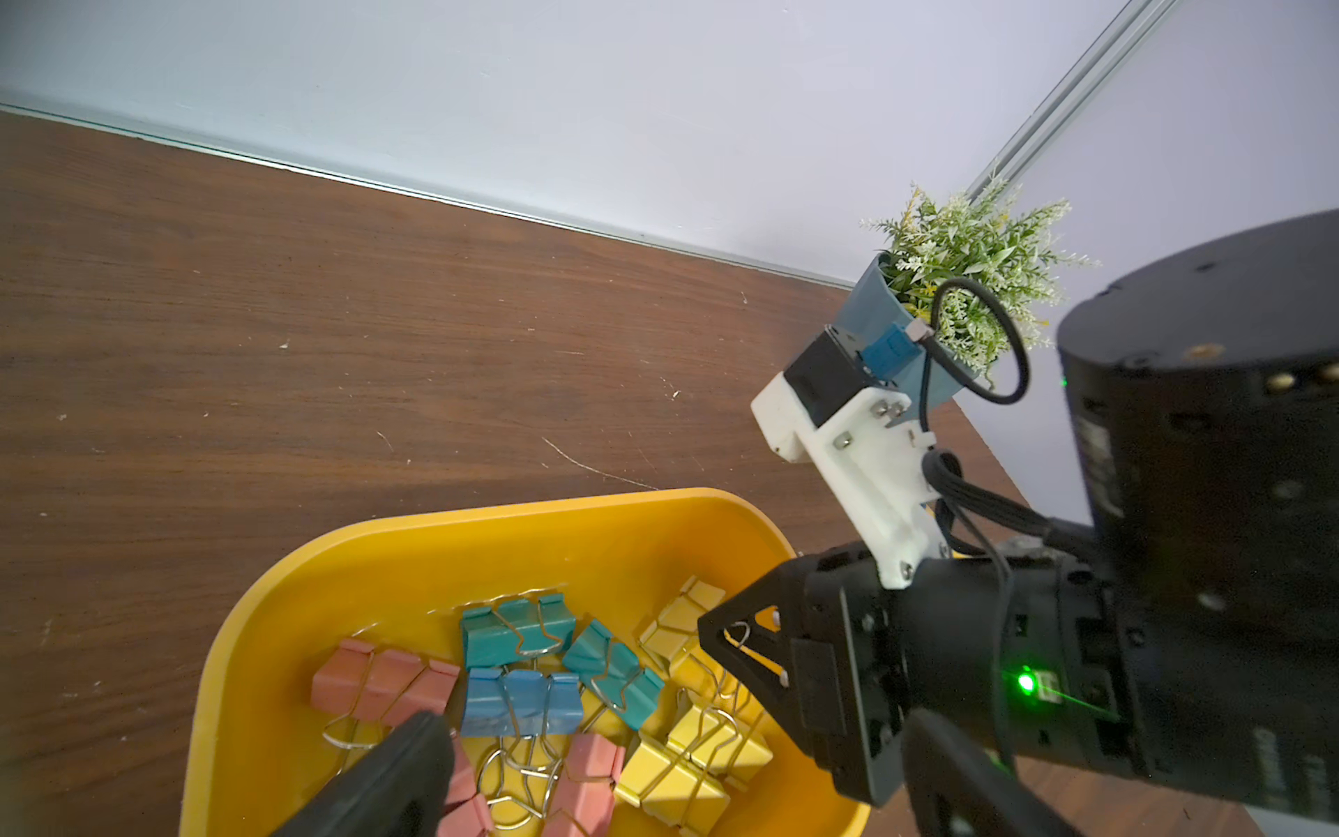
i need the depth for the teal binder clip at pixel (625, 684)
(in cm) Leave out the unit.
23.9
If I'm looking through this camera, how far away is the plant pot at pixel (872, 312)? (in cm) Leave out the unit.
39.8
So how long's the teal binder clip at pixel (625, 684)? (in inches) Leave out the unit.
2.0
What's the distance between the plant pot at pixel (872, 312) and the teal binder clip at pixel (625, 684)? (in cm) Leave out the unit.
33.5
